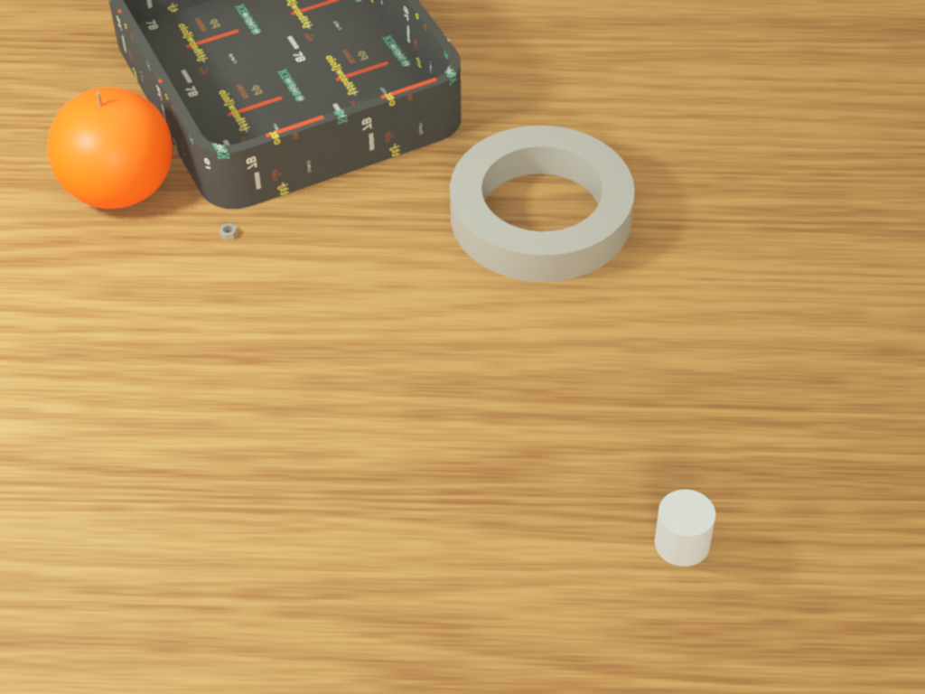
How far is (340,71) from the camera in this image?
1198 millimetres

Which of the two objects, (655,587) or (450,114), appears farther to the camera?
(450,114)

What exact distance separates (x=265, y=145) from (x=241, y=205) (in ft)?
0.161

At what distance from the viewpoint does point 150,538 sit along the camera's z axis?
953 mm

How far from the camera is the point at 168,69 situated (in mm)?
1201

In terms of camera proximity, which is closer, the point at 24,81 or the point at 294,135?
the point at 294,135

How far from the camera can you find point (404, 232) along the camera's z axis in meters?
1.101

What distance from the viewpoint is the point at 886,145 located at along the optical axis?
1149mm

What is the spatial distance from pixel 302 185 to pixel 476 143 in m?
0.120

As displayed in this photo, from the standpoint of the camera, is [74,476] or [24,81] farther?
[24,81]

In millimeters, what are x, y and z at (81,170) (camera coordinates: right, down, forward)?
(-234, -108, 1070)

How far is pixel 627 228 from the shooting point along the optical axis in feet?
3.563

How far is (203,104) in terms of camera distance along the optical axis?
1177 millimetres

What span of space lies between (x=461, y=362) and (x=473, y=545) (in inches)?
5.10

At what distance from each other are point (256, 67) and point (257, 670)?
0.471 meters

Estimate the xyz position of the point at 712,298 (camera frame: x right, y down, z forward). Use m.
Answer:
(0.152, -0.029, 1.063)

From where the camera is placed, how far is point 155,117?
1.089 metres
